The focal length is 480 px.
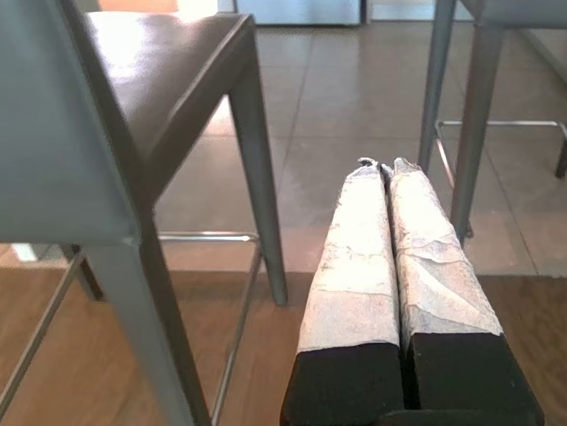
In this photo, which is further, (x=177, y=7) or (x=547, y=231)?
(x=177, y=7)

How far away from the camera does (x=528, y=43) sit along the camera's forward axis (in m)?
2.153

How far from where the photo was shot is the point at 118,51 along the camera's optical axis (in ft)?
1.833

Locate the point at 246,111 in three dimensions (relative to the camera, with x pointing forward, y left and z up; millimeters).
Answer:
(701, 51, 144)

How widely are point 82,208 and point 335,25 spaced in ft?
7.816

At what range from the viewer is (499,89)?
1.793 m

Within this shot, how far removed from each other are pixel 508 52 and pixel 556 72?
0.278 meters

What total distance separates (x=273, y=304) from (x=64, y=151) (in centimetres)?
76.4

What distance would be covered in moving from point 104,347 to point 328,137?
0.915 metres

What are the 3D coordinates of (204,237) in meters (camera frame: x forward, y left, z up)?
(1.007, 0.155, -0.048)

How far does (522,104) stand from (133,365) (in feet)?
4.991

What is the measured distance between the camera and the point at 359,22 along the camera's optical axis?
244.1 centimetres

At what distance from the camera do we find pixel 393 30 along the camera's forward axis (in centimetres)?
238.8

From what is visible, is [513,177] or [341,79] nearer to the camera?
[513,177]

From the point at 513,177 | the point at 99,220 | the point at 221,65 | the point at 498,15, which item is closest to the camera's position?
the point at 99,220

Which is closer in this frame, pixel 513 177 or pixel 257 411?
pixel 257 411

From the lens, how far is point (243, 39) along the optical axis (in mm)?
618

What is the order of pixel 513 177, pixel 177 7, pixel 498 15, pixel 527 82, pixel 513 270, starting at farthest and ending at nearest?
pixel 177 7 → pixel 527 82 → pixel 513 177 → pixel 513 270 → pixel 498 15

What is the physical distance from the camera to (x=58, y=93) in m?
0.290

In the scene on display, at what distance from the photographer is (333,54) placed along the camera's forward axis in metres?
2.170

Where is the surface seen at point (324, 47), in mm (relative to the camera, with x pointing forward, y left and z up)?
(2247, -194, 774)

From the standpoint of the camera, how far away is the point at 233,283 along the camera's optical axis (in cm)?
108.8

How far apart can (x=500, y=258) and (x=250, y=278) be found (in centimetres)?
58.5
